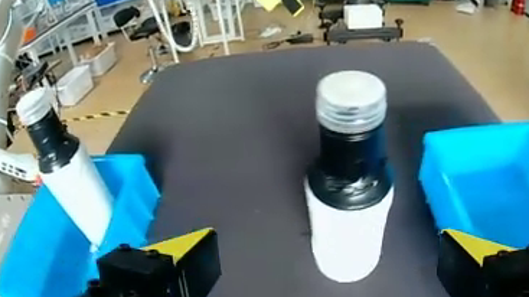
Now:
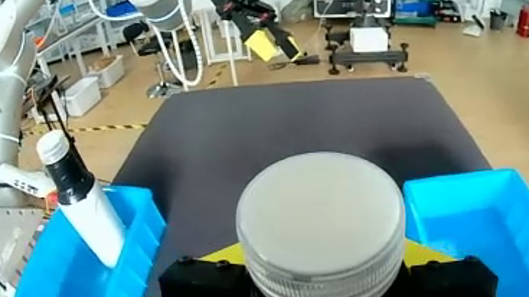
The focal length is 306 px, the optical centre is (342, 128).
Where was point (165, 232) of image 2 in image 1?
[159, 205]
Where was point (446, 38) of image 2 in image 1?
[439, 15]
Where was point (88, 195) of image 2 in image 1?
[72, 160]
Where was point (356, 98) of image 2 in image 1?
[360, 61]
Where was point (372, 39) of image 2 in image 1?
[367, 16]
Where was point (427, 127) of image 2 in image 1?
[436, 87]
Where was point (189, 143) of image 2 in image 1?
[184, 111]
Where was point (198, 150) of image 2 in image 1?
[193, 117]
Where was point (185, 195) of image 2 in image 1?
[180, 163]
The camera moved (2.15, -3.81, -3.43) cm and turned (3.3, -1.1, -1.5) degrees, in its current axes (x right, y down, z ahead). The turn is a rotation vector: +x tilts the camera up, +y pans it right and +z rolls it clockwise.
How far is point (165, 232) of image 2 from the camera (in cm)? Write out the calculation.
Match in image 1: (159, 205)
Lens distortion: too large to triangulate
Estimated depth: about 36.6 cm
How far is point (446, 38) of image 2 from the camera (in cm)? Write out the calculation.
Match in image 1: (439, 15)
Lens distortion: too large to triangulate
Estimated depth: about 340.3 cm
